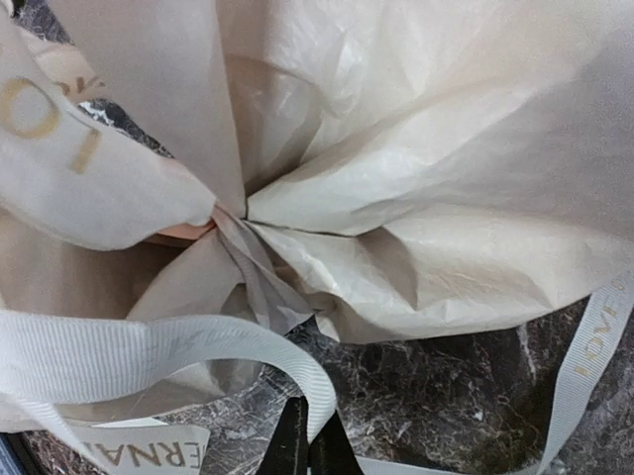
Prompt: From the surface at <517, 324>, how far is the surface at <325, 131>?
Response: 7.3 cm

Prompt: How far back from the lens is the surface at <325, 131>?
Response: 8.4 cm

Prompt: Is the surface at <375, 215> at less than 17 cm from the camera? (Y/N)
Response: Y

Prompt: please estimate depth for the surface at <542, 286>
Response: 7.6 cm

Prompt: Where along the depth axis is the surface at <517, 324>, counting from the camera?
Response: 7.8 cm

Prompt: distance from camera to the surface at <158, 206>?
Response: 5.5 cm

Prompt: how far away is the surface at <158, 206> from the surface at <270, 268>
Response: 4.1 cm

